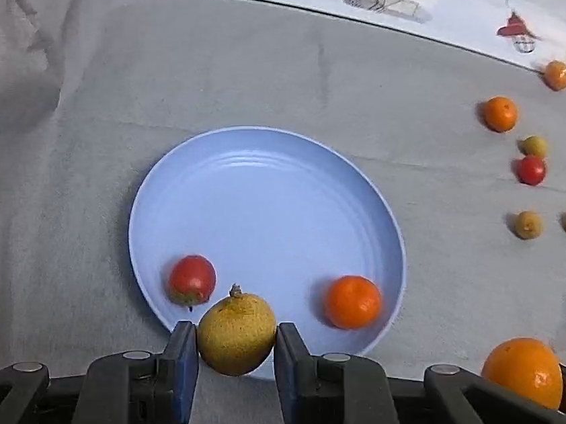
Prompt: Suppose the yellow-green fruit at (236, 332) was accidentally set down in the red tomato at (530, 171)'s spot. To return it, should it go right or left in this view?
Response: left

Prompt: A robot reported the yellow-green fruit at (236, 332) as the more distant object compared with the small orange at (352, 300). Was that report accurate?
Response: no

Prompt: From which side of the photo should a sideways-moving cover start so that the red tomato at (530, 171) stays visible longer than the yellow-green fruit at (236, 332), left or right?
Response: left

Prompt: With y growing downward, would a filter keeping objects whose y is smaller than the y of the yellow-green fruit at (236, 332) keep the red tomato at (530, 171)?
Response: yes

